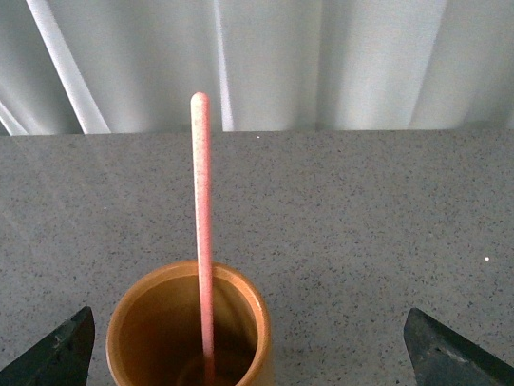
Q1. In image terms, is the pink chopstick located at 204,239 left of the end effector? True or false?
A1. true

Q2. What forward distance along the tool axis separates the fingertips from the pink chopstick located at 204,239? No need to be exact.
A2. Around 9 cm to go.

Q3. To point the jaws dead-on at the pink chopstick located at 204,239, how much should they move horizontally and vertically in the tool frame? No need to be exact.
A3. The gripper should go 1 cm left and 3 cm down.

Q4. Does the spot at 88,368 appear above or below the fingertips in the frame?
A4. The spot at 88,368 appears below the fingertips in the frame.

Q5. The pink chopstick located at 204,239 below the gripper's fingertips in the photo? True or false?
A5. False.

